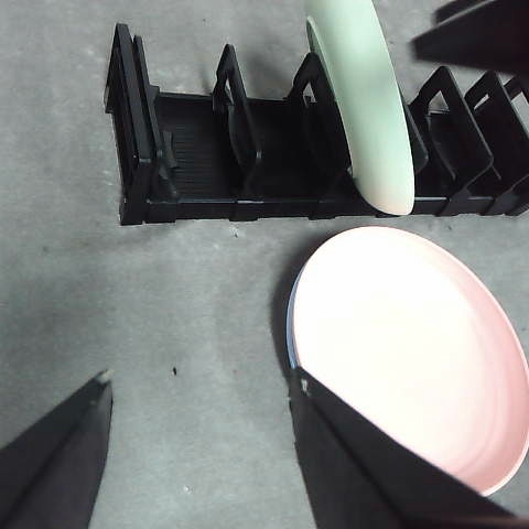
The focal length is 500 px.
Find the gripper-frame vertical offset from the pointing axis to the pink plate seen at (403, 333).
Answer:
5 inches down
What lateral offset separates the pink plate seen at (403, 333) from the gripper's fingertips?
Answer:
6 inches right
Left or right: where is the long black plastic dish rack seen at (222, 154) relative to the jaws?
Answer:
right
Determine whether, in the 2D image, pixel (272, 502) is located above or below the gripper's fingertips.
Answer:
below
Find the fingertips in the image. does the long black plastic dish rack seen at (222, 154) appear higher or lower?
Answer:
higher
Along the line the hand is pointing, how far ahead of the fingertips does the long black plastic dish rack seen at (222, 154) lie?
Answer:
roughly 13 inches
